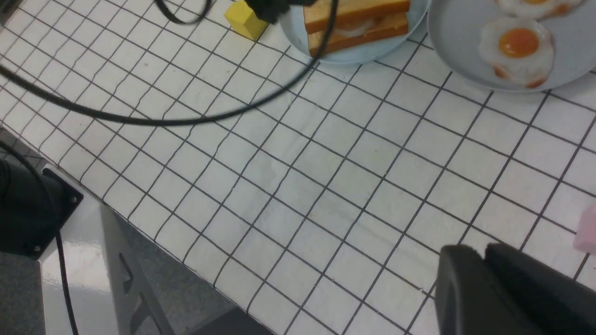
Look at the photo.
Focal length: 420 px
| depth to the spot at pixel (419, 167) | 43.9 centimetres |
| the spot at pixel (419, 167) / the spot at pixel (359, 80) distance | 12.8 centimetres |
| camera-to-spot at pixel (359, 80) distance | 49.2 centimetres |
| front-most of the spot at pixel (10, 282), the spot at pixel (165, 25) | The spot at pixel (165, 25) |
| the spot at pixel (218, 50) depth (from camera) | 56.5 centimetres |
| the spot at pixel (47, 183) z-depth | 52.7 centimetres |
